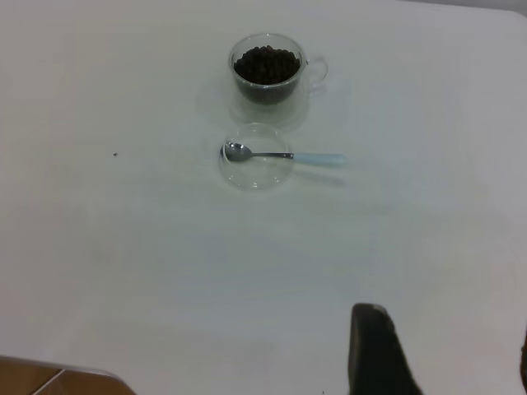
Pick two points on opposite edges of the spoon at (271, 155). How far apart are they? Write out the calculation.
Actual size ≈ 14.1 cm
Edges: (220, 150), (344, 164)
Size in the image = √((344 − 220)² + (164 − 150)²) = 125 px
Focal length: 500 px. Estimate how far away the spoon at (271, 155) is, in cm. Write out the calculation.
Depth = focal length × actual size / size in the image = 500 × 14.1 / 125 = 56.4 cm
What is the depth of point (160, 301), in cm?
47.9
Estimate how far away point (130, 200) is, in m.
0.537
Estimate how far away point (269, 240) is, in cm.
51.2
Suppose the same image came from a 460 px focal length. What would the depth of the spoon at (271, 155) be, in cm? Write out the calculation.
Depth = focal length × actual size / size in the image = 460 × 14.1 / 125 = 51.9 cm
